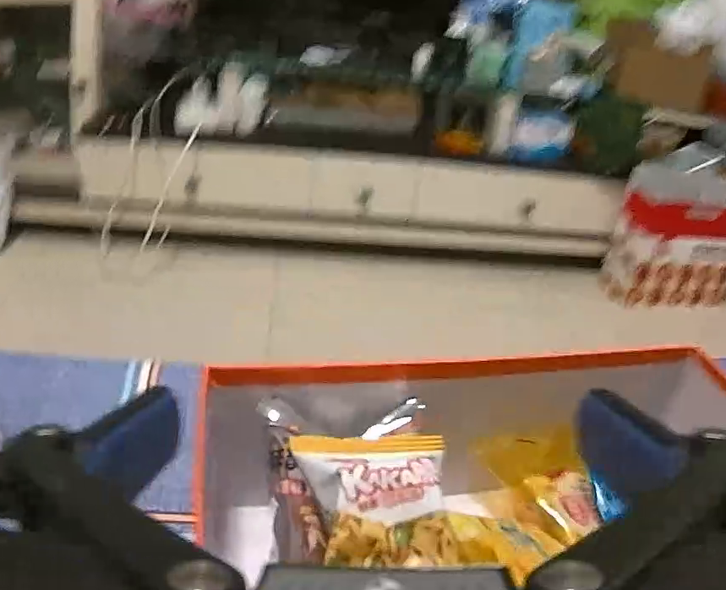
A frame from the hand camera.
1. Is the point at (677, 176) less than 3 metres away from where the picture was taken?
Yes.
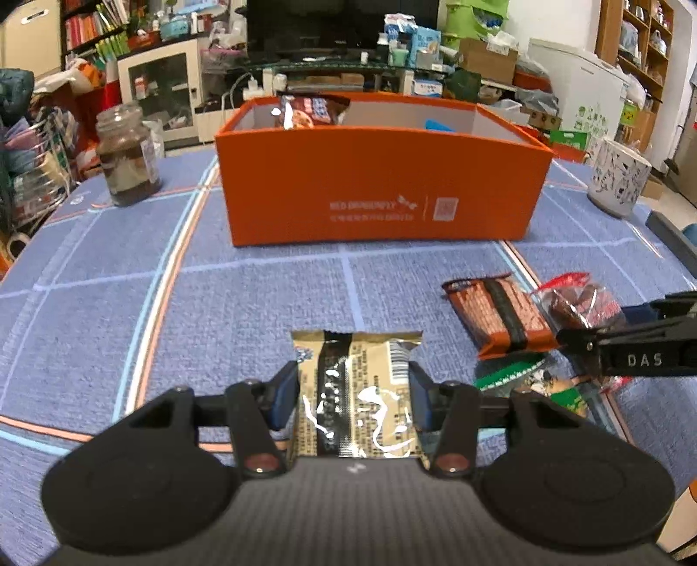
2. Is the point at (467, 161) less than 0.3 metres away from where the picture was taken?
Yes.
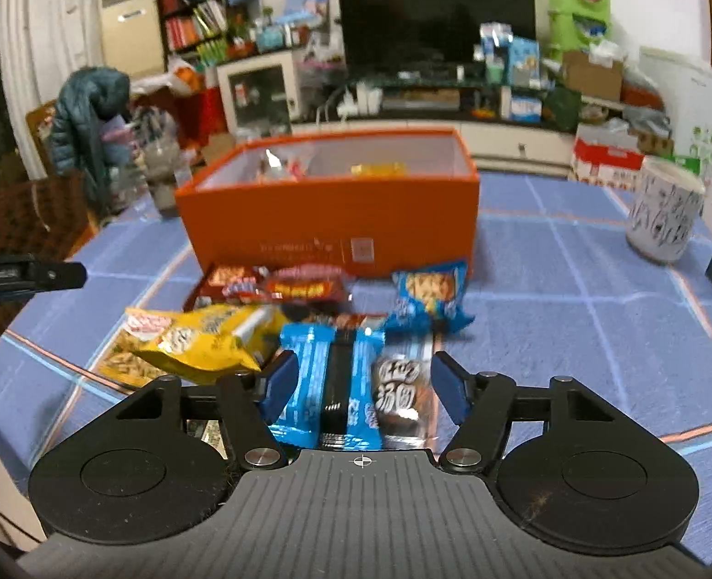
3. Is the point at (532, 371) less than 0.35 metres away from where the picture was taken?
Yes.
